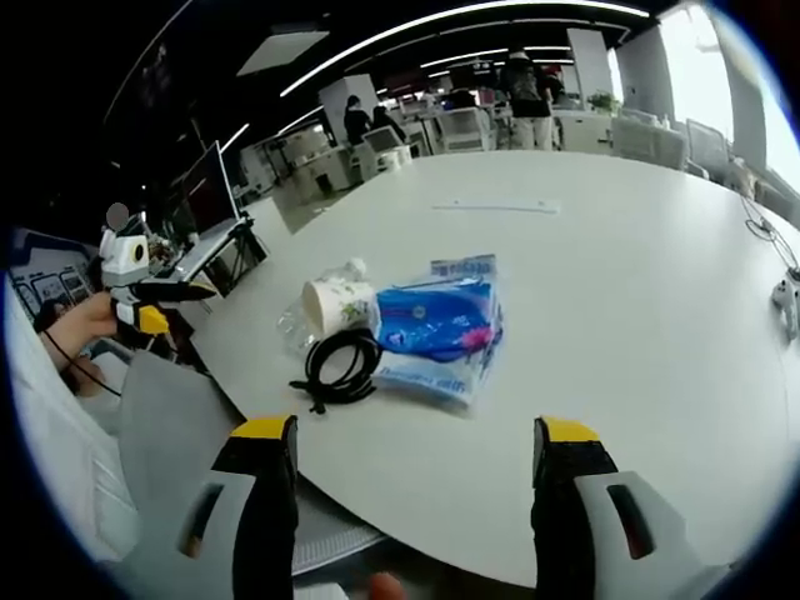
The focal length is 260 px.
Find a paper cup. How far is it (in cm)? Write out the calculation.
Pixel: (334, 305)
Edge pixels: (338, 280), (338, 331)
Apparent span = 331 - 280 = 51 px
Actual span: about 6.3 cm
Distance from the camera = focal length * actual span / apparent span = 260 * 6.3 / 51 = 32.1 cm
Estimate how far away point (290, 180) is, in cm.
462.6
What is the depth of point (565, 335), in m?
0.26
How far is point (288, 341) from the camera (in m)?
0.38
